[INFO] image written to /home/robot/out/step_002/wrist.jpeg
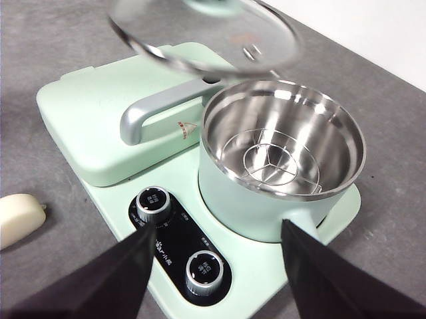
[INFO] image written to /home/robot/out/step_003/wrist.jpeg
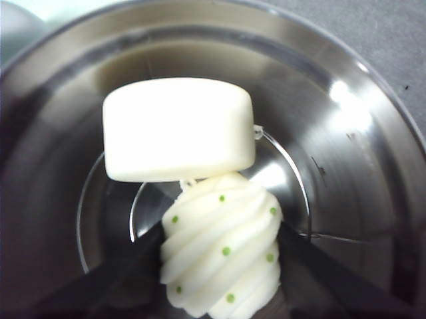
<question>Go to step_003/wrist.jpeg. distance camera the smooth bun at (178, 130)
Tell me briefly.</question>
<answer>Looks like 102 mm.</answer>
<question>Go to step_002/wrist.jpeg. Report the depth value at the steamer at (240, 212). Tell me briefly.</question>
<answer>I'd say 273 mm.</answer>
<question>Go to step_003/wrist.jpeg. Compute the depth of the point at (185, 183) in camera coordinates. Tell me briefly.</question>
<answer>Roughly 115 mm from the viewpoint.</answer>
